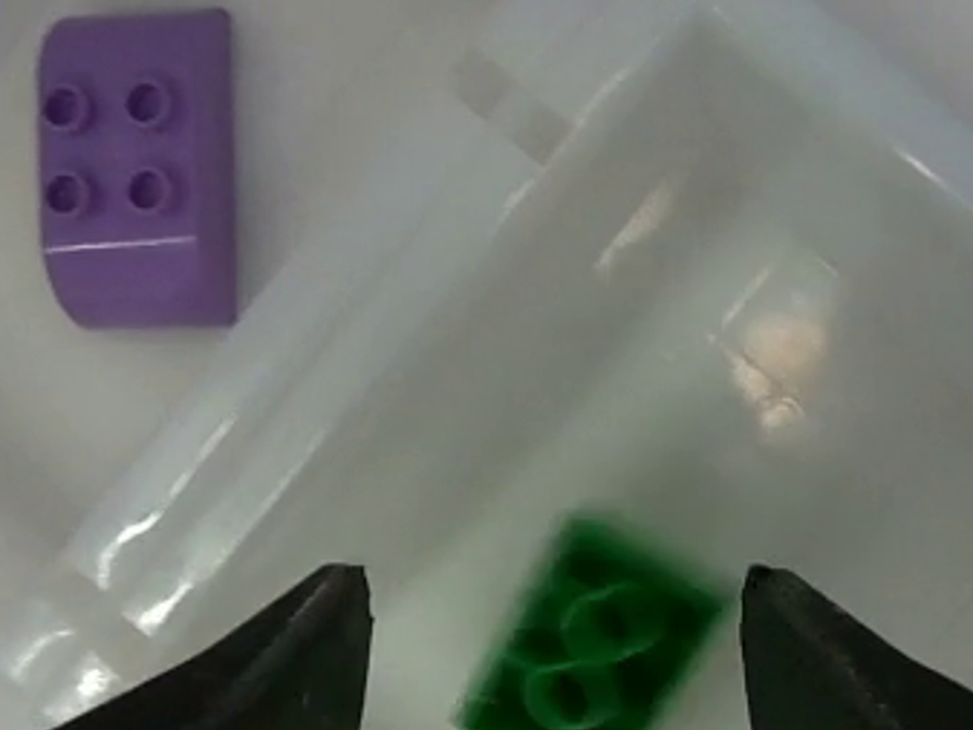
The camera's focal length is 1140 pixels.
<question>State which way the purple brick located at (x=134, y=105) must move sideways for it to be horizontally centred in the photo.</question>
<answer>Right.</answer>
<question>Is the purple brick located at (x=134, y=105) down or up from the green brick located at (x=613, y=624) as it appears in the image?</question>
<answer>Up.</answer>
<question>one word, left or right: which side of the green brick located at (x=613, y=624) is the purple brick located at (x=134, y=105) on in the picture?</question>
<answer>Left.</answer>
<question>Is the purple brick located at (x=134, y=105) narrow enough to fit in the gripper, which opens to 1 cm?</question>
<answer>No.</answer>
